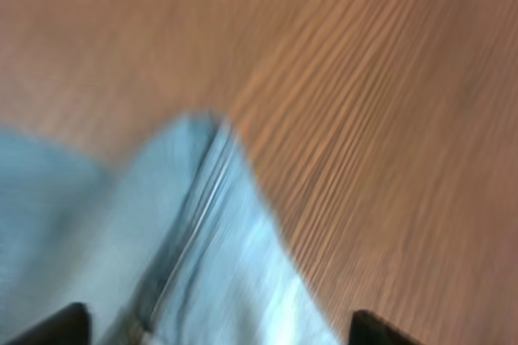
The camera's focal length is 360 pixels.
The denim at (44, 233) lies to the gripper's left.
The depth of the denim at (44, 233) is 197 millimeters.
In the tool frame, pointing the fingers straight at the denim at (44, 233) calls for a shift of 99 millimeters left and 32 millimeters down.
